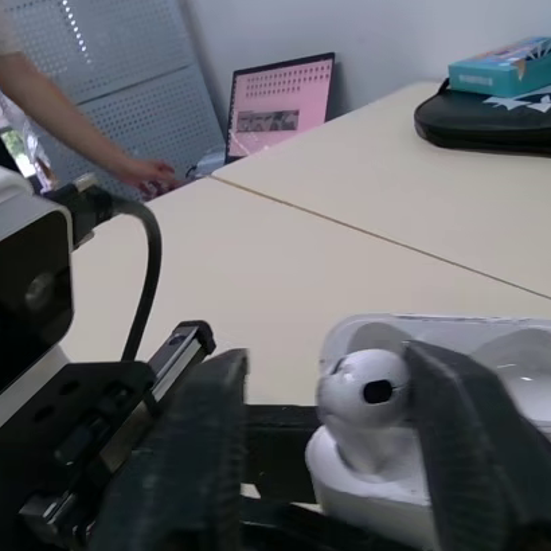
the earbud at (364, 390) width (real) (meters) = 0.016
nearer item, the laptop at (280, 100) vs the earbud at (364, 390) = earbud
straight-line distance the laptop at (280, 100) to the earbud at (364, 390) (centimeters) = 103.8
